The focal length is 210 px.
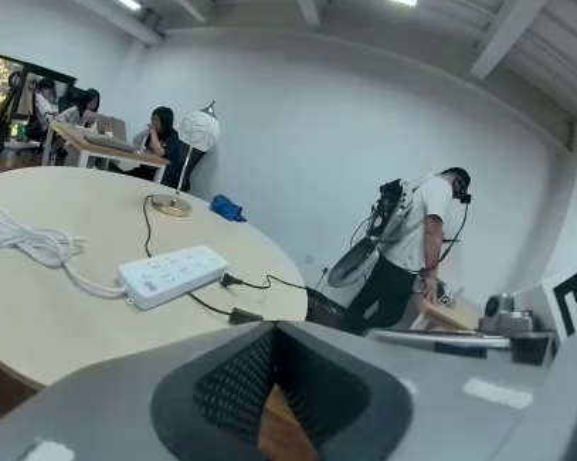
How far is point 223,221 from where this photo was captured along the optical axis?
2.680ft

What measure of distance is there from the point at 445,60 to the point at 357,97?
0.913m

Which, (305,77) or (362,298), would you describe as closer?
(362,298)

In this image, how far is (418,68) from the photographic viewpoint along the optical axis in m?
1.490

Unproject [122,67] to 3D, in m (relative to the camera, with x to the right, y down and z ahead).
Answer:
(-2.536, -2.503, 2.229)

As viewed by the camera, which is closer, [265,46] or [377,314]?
[377,314]

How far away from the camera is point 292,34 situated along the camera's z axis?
1755 mm

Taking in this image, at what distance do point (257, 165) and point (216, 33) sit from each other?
6.325 ft

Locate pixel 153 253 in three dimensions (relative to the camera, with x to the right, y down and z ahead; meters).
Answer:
(-0.287, 0.051, 0.408)

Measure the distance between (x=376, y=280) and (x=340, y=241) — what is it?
590 millimetres

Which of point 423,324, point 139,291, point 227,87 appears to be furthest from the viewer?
point 227,87

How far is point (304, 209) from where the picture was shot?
6.431ft

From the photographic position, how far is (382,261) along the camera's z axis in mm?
1327

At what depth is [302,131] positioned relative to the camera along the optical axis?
1.874m

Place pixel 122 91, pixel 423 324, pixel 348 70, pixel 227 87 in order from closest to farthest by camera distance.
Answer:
1. pixel 423 324
2. pixel 348 70
3. pixel 227 87
4. pixel 122 91

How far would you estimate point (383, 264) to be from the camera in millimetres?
1319

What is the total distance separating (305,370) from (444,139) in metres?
2.139

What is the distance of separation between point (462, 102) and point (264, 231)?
222.7 cm

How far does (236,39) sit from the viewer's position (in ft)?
6.352

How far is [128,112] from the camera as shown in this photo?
241.5 centimetres

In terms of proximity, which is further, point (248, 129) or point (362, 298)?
point (248, 129)

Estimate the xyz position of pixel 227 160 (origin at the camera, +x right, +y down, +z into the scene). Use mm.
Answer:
(-637, -729, 2114)

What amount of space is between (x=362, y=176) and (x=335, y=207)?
0.363 meters
